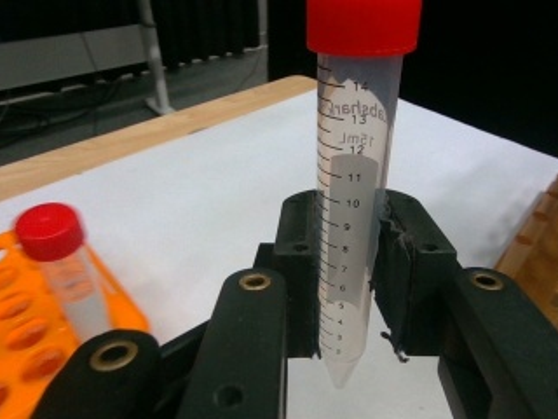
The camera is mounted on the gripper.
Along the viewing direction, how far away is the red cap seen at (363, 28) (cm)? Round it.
6 cm
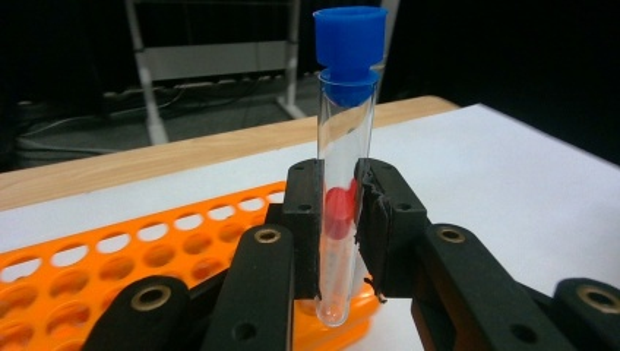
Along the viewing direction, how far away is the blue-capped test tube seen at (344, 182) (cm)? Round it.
8 cm
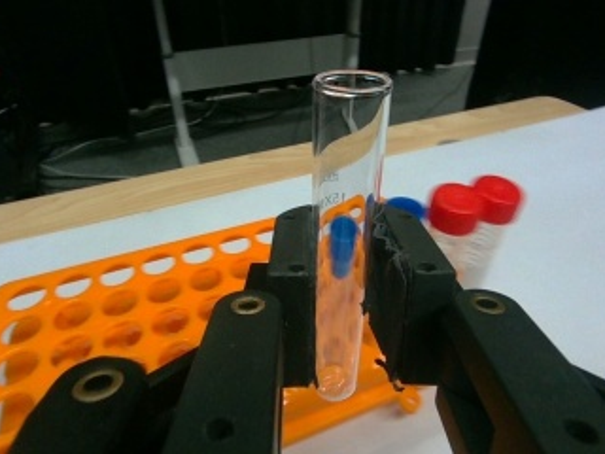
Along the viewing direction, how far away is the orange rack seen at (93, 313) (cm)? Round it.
21 cm
